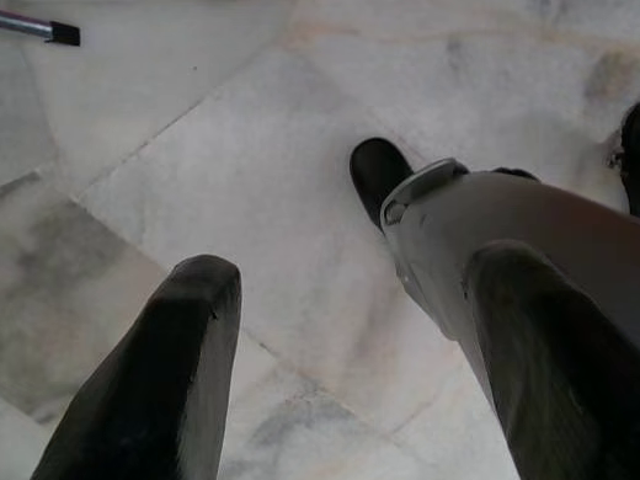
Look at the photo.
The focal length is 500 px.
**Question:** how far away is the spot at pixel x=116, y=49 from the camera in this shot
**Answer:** 60.0 cm

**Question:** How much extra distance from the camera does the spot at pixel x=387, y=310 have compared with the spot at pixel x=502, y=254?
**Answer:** 56.2 cm

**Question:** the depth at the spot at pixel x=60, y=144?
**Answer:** 62.4 cm

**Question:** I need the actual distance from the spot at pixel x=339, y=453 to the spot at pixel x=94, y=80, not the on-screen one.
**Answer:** 58.9 cm

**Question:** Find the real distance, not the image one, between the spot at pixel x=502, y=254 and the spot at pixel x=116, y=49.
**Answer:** 62.0 cm

